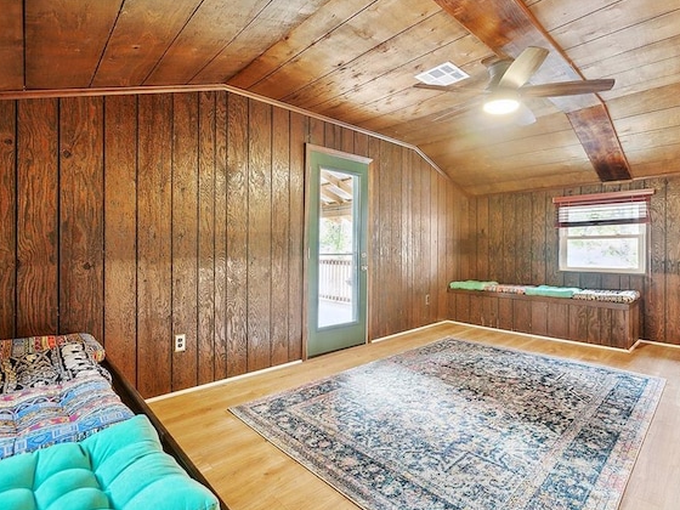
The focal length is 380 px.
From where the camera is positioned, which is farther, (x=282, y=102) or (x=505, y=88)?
(x=282, y=102)

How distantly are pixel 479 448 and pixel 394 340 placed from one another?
2.39 m

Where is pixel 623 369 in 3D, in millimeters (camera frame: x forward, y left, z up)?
(3290, -2582, -1043)

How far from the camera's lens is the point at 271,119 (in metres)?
3.44

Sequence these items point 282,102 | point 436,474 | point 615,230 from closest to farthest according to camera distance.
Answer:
1. point 436,474
2. point 282,102
3. point 615,230

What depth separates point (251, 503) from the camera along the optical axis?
5.48 ft

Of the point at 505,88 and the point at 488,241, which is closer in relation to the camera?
the point at 505,88

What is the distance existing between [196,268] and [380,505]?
215cm

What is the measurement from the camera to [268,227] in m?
3.43

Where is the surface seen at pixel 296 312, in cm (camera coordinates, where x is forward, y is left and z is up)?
(365, 41, -56)

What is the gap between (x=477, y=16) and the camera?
84.4 inches

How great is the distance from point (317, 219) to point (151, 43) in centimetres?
202

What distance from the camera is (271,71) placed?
284 cm

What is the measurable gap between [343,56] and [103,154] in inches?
69.5

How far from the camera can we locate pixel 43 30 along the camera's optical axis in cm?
167

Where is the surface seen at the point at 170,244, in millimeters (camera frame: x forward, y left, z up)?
(2910, 1271, 77)

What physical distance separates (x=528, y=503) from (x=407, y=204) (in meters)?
3.66

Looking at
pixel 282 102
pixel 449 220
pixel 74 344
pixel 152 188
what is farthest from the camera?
pixel 449 220

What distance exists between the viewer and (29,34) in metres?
1.68

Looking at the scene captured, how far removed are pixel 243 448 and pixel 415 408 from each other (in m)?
1.14

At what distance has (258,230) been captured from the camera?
11.0 feet

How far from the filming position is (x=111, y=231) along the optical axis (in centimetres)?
267
